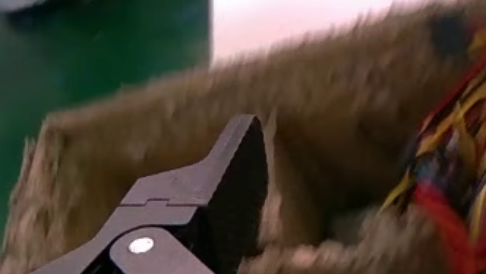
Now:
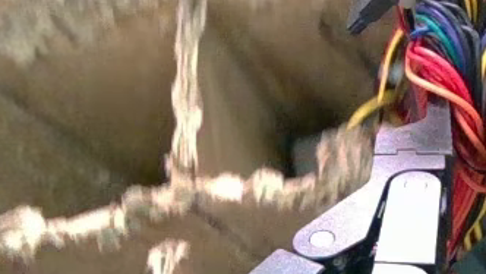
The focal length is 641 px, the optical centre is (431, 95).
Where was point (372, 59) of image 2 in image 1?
[390, 149]
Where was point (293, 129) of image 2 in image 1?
[327, 205]
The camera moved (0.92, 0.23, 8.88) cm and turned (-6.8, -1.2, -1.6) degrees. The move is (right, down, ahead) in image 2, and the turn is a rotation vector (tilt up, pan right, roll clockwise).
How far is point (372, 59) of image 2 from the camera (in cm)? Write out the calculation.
Match in image 1: (390, 149)
Lens distortion: small
With the camera's turn undone = (390, 149) rotated by (6.8, 1.2, 1.6) degrees = (403, 72)
Shift in x = 403 - 372 = 31 px
Pixels from centre = 403 - 431 = -28 px
Depth = (focal length * move right - pixels from centre * move ahead) / shift = (641 * 0.92 - (-28) * 8.88) / 31 = (589.72 - (-248.64)) / 31 = 838.36 / 31 = 27.0 cm
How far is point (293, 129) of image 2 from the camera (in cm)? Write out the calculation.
Match in image 1: (327, 205)
Lens distortion: small
With the camera's turn undone = (327, 205) rotated by (6.8, 1.2, 1.6) degrees = (340, 125)
Shift in x = 340 - 293 = 47 px
Pixels from centre = 340 - 431 = -91 px
Depth = (focal length * move right - pixels from centre * move ahead) / shift = (641 * 0.92 - (-91) * 8.88) / 47 = (589.72 - (-808.08)) / 47 = 1397.8 / 47 = 29.7 cm
